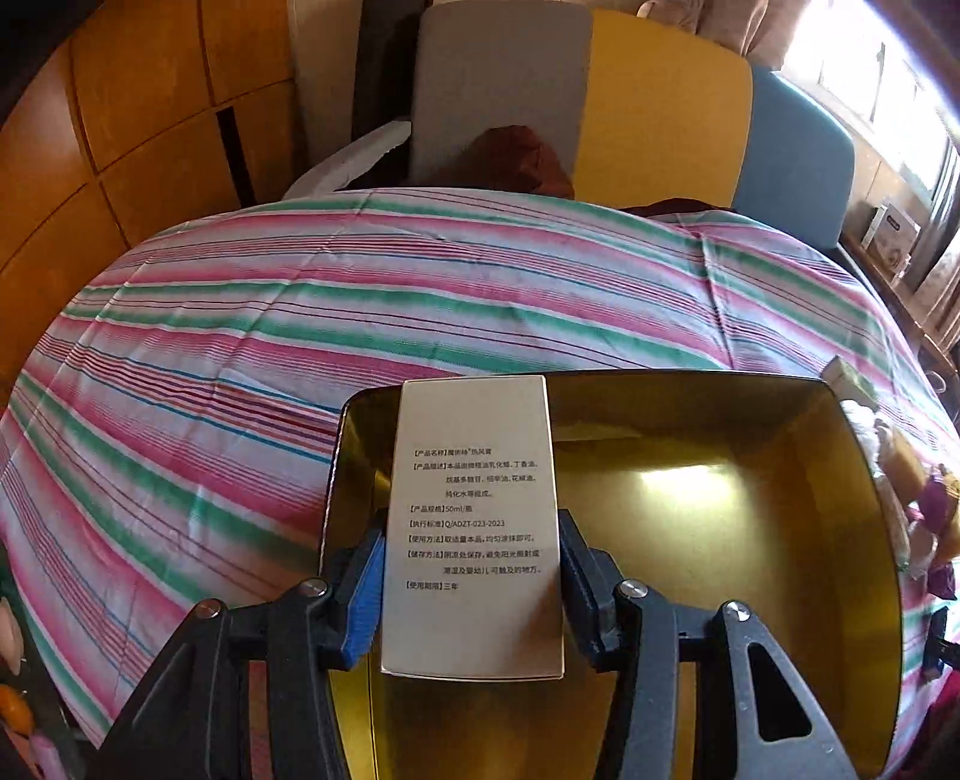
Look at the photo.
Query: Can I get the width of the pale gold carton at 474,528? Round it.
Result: 0.05 meters
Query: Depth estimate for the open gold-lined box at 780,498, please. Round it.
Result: 0.16 meters
